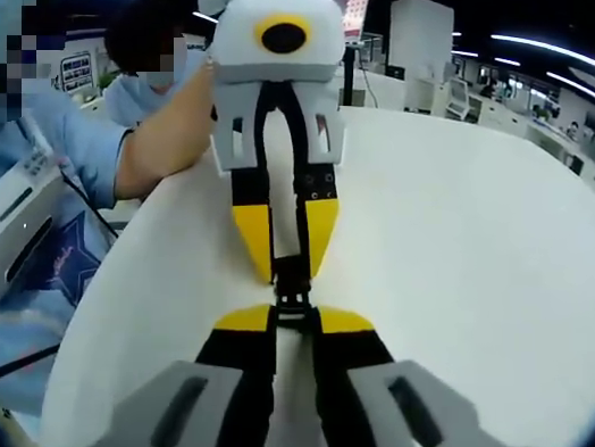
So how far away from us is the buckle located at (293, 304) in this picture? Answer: That's 12.3 centimetres.
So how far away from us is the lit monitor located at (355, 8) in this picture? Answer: That's 46.7 centimetres.
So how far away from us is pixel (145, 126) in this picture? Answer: That's 22.7 centimetres.
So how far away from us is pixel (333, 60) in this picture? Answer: That's 9.5 centimetres.
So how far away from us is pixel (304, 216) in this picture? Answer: That's 13.2 centimetres.
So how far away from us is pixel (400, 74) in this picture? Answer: That's 348.8 centimetres.
